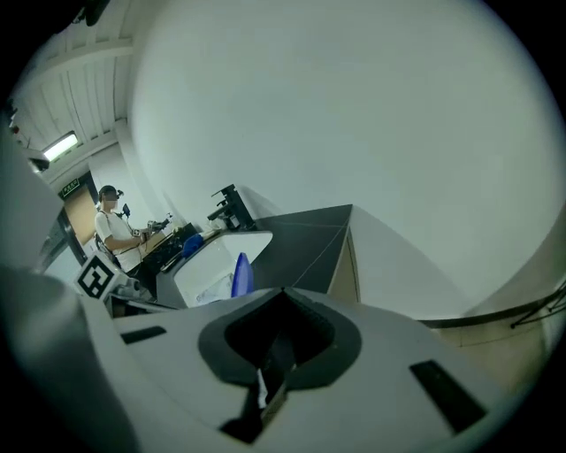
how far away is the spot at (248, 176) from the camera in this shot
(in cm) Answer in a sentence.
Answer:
In this image, the depth of the spot at (248, 176) is roughly 45.9 centimetres.
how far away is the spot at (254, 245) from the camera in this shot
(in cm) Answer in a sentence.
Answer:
In this image, the depth of the spot at (254, 245) is roughly 46.9 centimetres.
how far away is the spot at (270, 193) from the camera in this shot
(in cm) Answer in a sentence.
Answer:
In this image, the depth of the spot at (270, 193) is roughly 45.2 centimetres.
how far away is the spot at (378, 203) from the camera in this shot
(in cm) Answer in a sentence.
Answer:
In this image, the depth of the spot at (378, 203) is roughly 29.0 centimetres.
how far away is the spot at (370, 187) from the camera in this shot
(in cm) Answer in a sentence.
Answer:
In this image, the depth of the spot at (370, 187) is roughly 28.0 centimetres.
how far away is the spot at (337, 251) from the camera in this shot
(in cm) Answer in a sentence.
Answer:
In this image, the depth of the spot at (337, 251) is roughly 20.7 centimetres.
